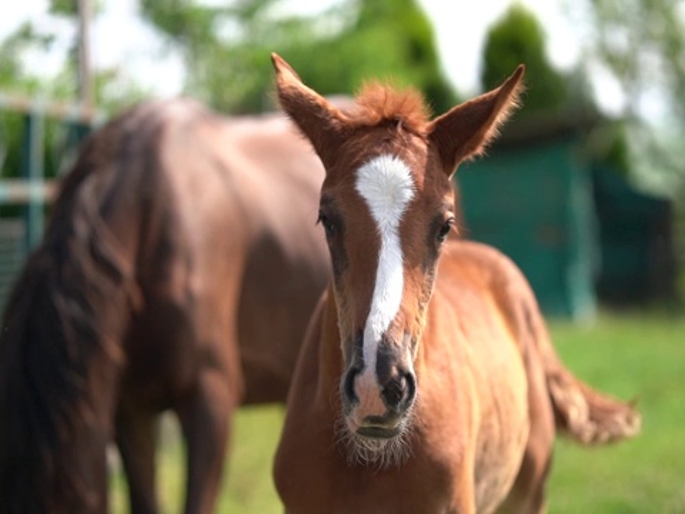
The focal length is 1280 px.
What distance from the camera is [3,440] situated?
4.66 m

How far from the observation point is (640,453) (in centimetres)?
845

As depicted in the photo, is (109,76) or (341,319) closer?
(341,319)

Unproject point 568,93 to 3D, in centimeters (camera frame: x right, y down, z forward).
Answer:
(416, -300, 2346)

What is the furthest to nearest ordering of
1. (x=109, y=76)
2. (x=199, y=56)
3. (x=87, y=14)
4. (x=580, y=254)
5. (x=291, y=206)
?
(x=580, y=254)
(x=199, y=56)
(x=109, y=76)
(x=87, y=14)
(x=291, y=206)

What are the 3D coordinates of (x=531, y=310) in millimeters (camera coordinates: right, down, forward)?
(741, 210, 5006)

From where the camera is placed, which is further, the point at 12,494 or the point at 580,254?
the point at 580,254

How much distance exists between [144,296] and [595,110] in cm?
1455

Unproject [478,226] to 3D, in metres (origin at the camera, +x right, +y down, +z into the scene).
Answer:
(2.13, -0.48, 20.02)

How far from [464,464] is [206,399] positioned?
2.00 meters

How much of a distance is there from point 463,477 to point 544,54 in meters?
19.8

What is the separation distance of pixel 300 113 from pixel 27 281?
6.34ft

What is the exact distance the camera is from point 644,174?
85.2 ft

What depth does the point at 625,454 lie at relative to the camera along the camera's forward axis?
332 inches

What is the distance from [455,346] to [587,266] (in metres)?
16.7

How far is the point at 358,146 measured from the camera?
135 inches

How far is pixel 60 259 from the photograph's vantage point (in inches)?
202

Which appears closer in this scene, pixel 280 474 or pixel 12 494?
pixel 280 474

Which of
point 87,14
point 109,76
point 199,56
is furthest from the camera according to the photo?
point 199,56

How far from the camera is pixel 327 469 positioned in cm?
353

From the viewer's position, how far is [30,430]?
466cm

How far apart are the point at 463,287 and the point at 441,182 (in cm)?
110

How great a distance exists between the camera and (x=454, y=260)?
4.69 metres
